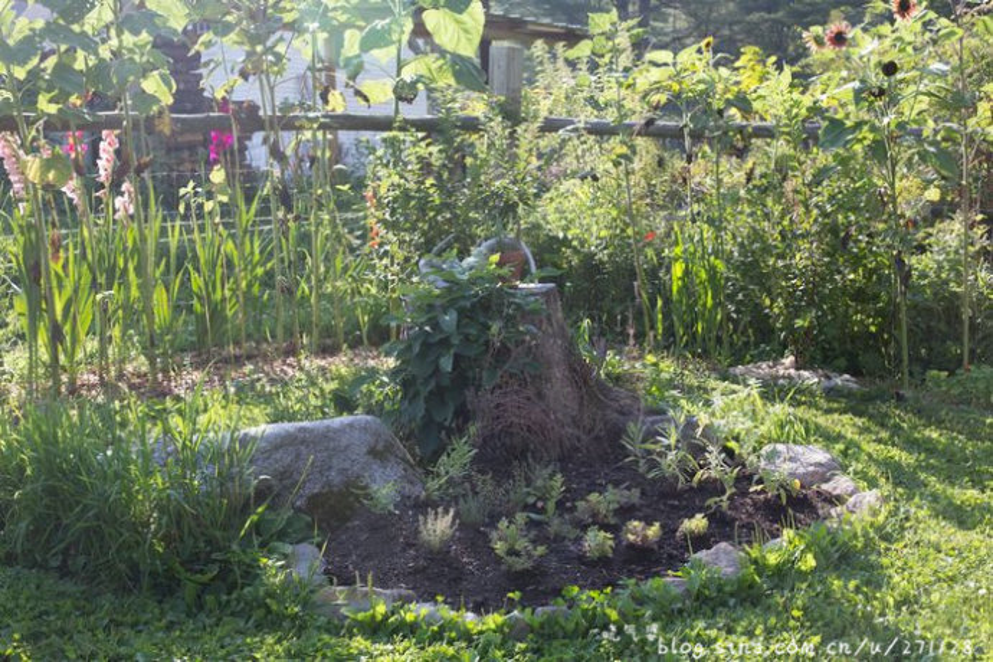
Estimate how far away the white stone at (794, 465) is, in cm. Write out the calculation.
Edge pixels: (760, 450), (835, 475)
Real size ≈ 29.5 cm
Apparent size = sqrt((835 - 760)^2 + (475 - 450)^2) = 79 px
Focal length ≈ 1100 px
Distance = focal length * real size / apparent size = 1100 * 29.5 / 79 = 410.8 cm
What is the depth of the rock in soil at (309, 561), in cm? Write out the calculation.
Edge pixels: (310, 543), (311, 583)
Real size ≈ 12.1 cm
Apparent size = sqrt((311 - 310)^2 + (583 - 543)^2) = 40 px
Distance = focal length * real size / apparent size = 1100 * 12.1 / 40 = 332.8 cm
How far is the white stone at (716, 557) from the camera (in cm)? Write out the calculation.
Edge pixels: (690, 559), (742, 559)
Real size ≈ 15.8 cm
Apparent size = 742 - 690 = 52 px
Distance = focal length * real size / apparent size = 1100 * 15.8 / 52 = 334.2 cm
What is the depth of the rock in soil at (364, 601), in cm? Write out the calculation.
Edge pixels: (314, 601), (417, 599)
Real size ≈ 29.6 cm
Apparent size = sqrt((417 - 314)^2 + (601 - 599)^2) = 103 px
Distance = focal length * real size / apparent size = 1100 * 29.6 / 103 = 316.1 cm
